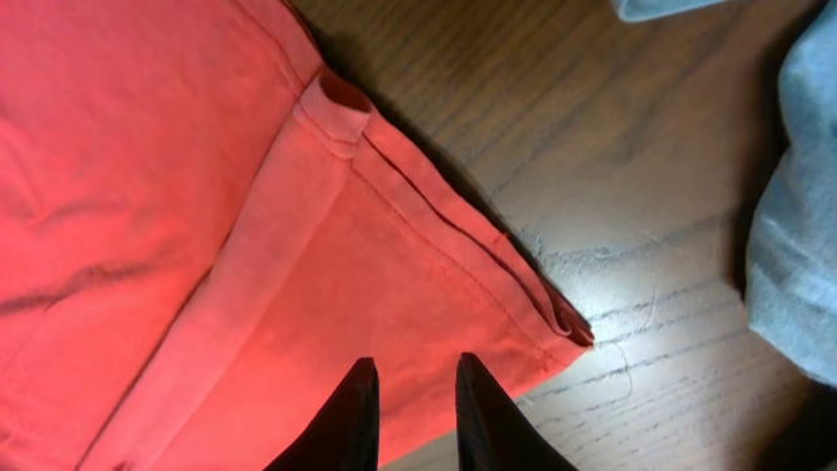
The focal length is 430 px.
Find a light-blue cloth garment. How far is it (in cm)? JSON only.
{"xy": [791, 250], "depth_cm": 12.9}
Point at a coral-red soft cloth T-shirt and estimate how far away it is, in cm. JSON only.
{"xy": [245, 246], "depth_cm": 20.2}
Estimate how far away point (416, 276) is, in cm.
19.0
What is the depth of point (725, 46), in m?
0.135
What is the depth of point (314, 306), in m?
0.208
